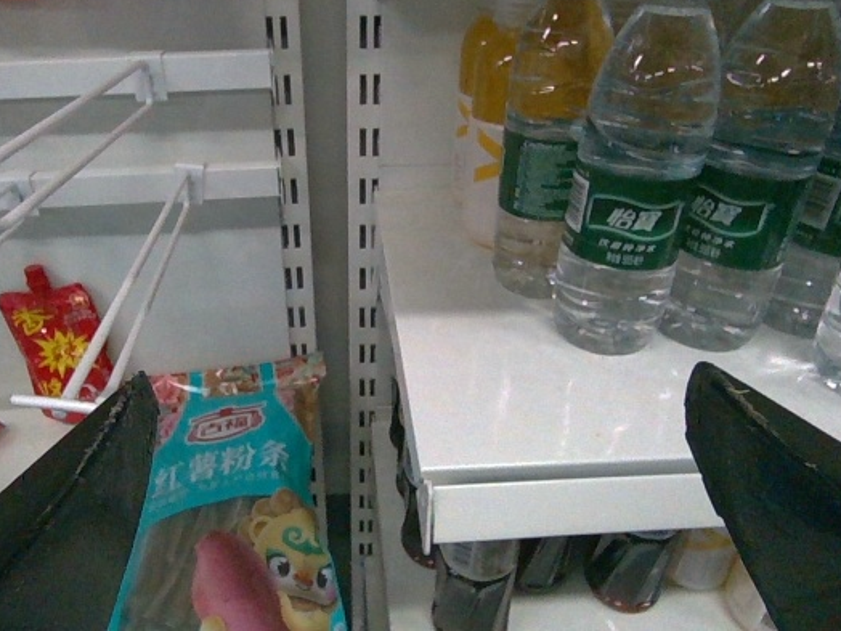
[INFO] end effector tip to the bottle at (642, 145) distance: 27.6cm
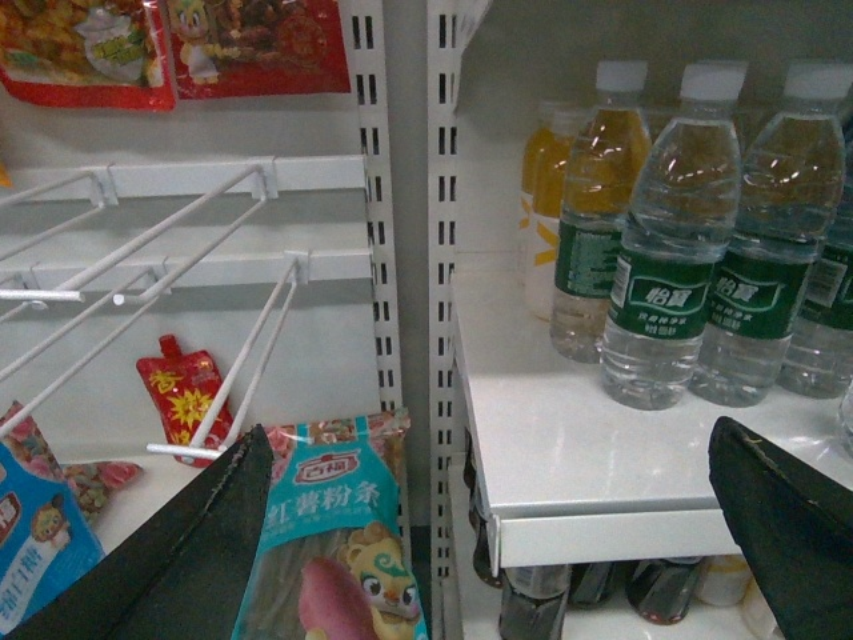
[INFO] end effector tip to the colourful packet at (333, 579) distance: 44.8cm
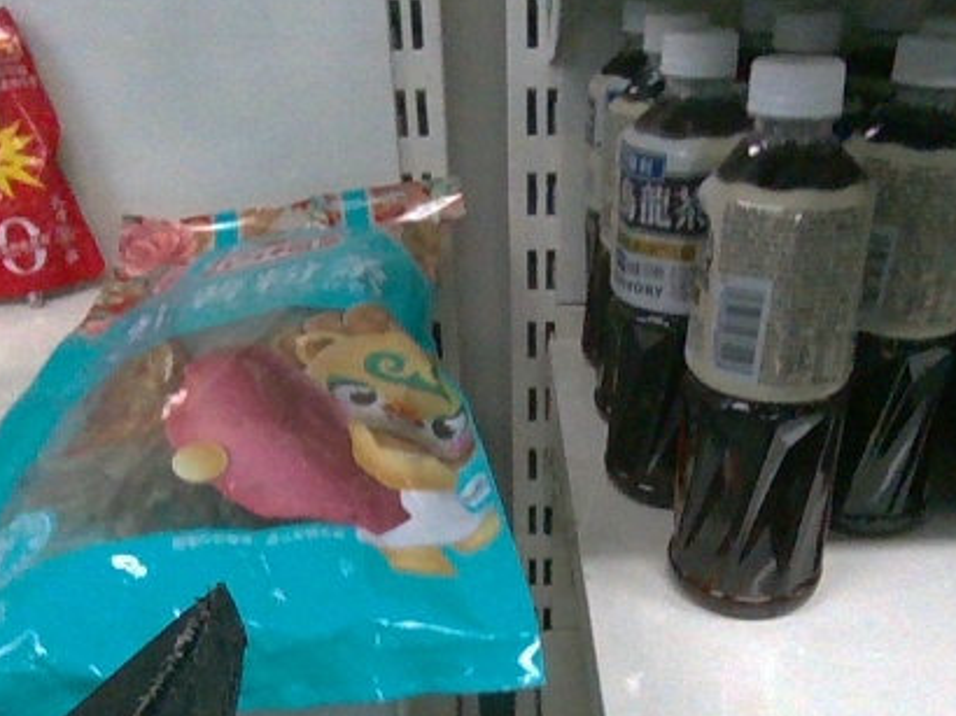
[INFO] end effector tip to the bottle at (786, 204) distance: 23.2cm
